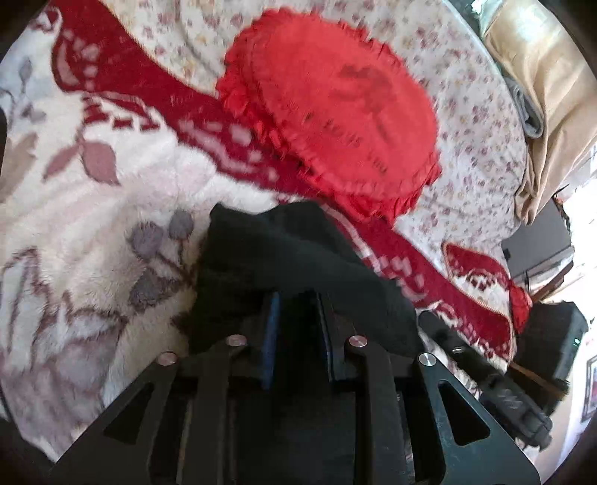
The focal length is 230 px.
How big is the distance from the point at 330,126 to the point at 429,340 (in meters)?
0.243

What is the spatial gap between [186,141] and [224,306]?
0.144 metres

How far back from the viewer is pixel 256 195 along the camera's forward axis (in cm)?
18.8

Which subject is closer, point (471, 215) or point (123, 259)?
point (123, 259)

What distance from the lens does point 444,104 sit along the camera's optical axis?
0.405 metres

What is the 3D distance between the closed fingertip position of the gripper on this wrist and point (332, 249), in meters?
0.051

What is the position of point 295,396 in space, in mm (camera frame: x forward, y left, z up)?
(92, 0, -72)

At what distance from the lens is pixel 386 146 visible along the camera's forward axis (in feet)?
0.927

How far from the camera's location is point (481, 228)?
2.025ft

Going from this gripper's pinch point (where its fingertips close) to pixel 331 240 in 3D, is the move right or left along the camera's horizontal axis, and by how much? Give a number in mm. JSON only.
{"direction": "right", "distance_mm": 26}

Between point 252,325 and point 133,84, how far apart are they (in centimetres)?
29.9

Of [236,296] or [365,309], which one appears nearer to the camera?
[236,296]

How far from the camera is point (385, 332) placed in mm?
136

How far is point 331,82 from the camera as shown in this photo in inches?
9.26

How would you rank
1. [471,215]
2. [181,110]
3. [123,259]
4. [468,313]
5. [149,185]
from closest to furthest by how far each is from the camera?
[123,259], [149,185], [181,110], [468,313], [471,215]

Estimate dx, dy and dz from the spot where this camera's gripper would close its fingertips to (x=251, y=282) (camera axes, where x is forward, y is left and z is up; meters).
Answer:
(-0.013, 0.023, 0.015)

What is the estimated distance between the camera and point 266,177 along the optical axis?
207 millimetres

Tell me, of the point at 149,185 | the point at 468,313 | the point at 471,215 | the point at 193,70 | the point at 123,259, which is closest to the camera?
the point at 123,259

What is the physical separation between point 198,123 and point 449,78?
57.3 cm

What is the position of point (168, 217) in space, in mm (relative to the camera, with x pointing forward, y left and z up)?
(132, 82, 17)

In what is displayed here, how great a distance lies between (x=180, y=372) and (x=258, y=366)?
0.028 metres

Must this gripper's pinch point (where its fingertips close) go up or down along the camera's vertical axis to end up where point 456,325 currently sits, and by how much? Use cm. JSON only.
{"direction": "down", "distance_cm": 11.8}

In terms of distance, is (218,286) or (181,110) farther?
(181,110)

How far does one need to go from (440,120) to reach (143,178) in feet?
2.033

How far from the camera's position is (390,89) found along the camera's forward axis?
0.274 meters

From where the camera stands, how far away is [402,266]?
29.0cm

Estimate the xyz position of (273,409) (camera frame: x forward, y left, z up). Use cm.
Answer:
(8.7, 1.0, -7.7)
